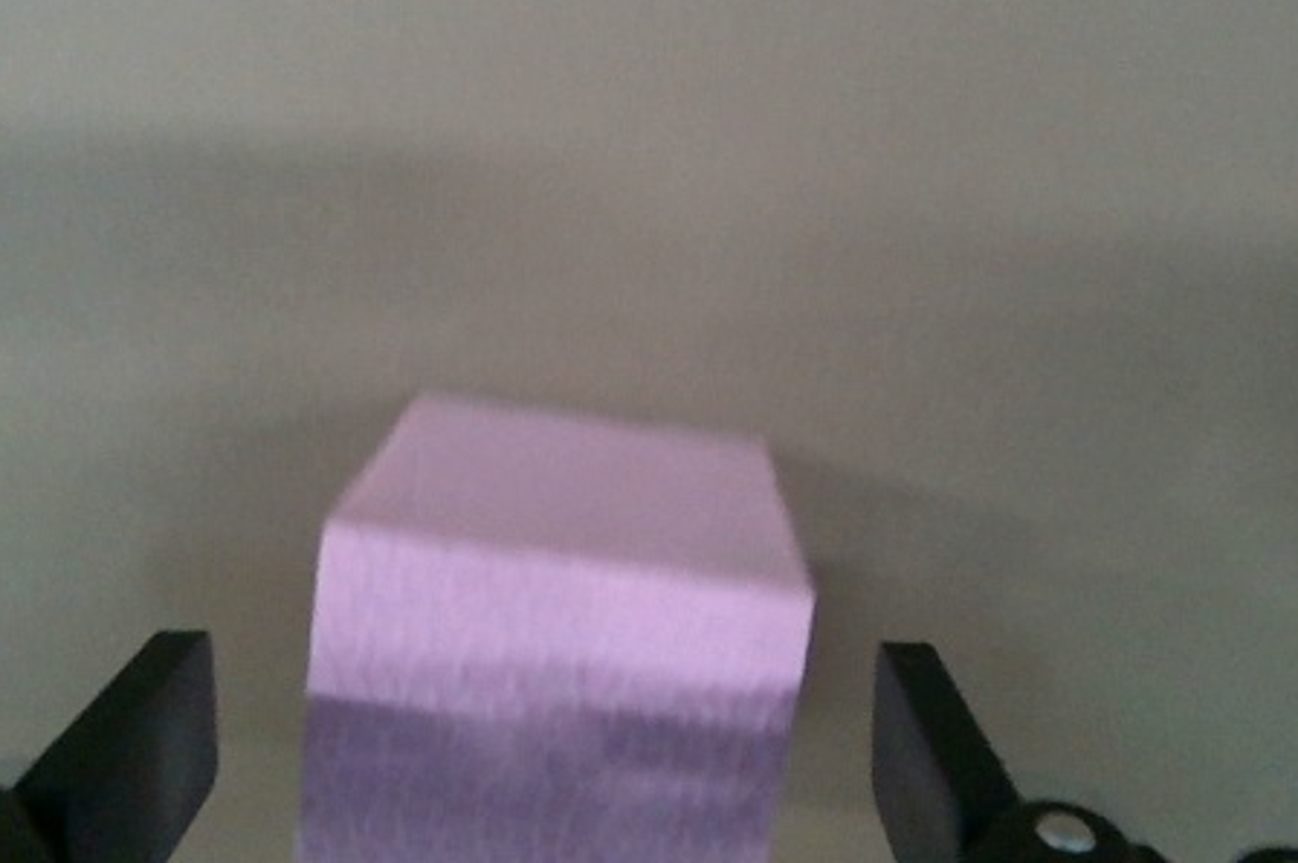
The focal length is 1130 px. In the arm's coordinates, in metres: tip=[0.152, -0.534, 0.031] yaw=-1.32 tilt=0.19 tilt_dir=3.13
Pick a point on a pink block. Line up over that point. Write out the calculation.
Pink block: pixel (554, 699)
Spot straight below the gripper: (547, 697)
Gap right in the picture ≈ 0.005 m
Gap up in the picture ≈ 0.023 m
Picture right, in the arm's axes = (cos(yaw), sin(yaw)) = (cos(-1.32), sin(-1.32)) = (0.248, -0.969)
Picture up, in the arm's axes = (-sin(yaw), cos(yaw)) = (0.969, 0.248)
Move = gap right × picture right + gap up × picture up = 0.005 × (0.248, -0.969) + 0.023 × (0.969, 0.248) = (0.024, 0.001) m
Target = tip + move = (0.152, -0.534) + (0.024, 0.001) = (0.176, -0.533) m
Length of the move = √(0.024² + 0.001²) = 0.024 m
Lined up before the move (within 0.02 m)? 0.024 ≥ 0.02, so no
